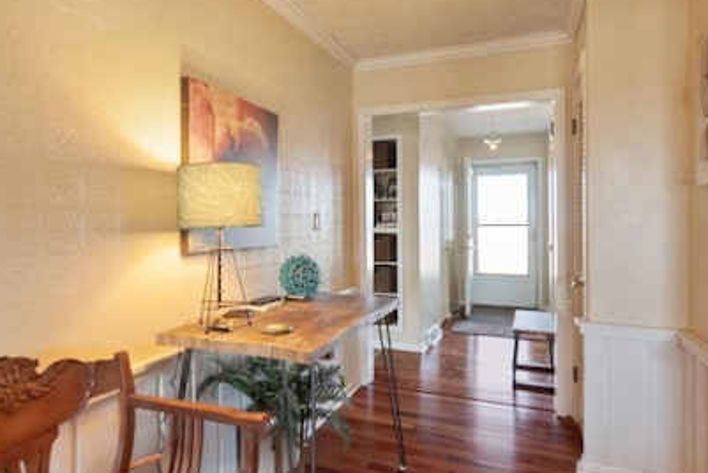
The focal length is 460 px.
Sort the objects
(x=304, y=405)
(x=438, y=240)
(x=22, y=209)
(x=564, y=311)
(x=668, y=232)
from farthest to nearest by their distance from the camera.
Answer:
1. (x=438, y=240)
2. (x=564, y=311)
3. (x=668, y=232)
4. (x=304, y=405)
5. (x=22, y=209)

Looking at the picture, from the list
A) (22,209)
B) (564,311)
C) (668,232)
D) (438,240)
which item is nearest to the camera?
(22,209)

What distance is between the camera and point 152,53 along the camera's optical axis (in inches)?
65.0

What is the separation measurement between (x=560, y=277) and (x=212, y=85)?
2.43m

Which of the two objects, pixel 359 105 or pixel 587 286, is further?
pixel 359 105

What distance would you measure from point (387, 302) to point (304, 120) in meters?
1.29

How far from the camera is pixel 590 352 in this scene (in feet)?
7.97

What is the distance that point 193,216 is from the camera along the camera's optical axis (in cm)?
154

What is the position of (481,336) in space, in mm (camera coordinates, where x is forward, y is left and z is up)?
(5293, -1397, -1128)

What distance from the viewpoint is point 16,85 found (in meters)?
1.17

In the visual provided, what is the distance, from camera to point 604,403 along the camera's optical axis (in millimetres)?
2387

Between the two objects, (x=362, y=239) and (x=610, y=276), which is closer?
(x=610, y=276)

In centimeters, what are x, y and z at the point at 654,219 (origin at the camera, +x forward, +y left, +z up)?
(234, -142, 7)

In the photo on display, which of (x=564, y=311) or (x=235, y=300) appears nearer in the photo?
(x=235, y=300)

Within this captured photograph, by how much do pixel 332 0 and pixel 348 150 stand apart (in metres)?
1.12

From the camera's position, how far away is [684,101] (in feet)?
7.58

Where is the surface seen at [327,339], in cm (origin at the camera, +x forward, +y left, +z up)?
(145, 9, -33)

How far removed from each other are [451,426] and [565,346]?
90cm

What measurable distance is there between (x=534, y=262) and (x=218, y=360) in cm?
598

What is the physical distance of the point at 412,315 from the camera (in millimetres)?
4643

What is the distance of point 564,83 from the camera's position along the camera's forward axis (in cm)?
312

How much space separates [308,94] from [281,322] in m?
1.67

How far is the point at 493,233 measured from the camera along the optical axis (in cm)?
714
